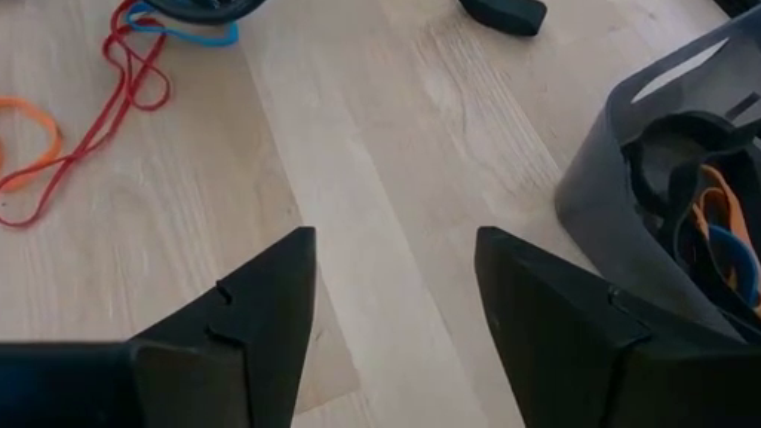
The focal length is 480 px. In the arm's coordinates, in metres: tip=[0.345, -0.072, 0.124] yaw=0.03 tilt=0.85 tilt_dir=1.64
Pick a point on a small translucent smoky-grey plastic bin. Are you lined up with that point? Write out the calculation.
Small translucent smoky-grey plastic bin: at (749, 64)
Spot straight below the gripper: (383, 334)
Gap right in the picture ≈ 0.190 m
Gap up in the picture ≈ 0.123 m
Picture right, in the arm's axes = (cos(yaw), sin(yaw)) = (cos(0.03), sin(0.03)) = (1.000, 0.030)
Picture up, in the arm's axes = (-sin(yaw), cos(yaw)) = (-0.030, 1.000)
Move = gap right · picture right + gap up · picture up = 0.190 · (1.000, 0.030) + 0.123 · (-0.030, 1.000) = (0.186, 0.129) m
Target = tip + move = (0.345, -0.072) + (0.186, 0.129) = (0.531, 0.057) m
Length of the move = √(0.186² + 0.129²) = 0.226 m
Lined up (within 0.02 m)? 0.226 ≥ 0.02, so no
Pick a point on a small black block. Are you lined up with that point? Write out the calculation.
Small black block: at (509, 12)
Spot straight below the gripper: (383, 334)
Gap right in the picture ≈ 0.083 m
Gap up in the picture ≈ 0.183 m
Picture right, in the arm's axes = (cos(yaw), sin(yaw)) = (cos(0.03), sin(0.03)) = (1.000, 0.030)
Picture up, in the arm's axes = (-sin(yaw), cos(yaw)) = (-0.030, 1.000)
Move = gap right · picture right + gap up · picture up = 0.083 · (1.000, 0.030) + 0.183 · (-0.030, 1.000) = (0.078, 0.185) m
Target = tip + move = (0.345, -0.072) + (0.078, 0.185) = (0.423, 0.113) m
Length of the move = √(0.078² + 0.185²) = 0.201 m
Lined up (within 0.02 m)? 0.201 ≥ 0.02, so no
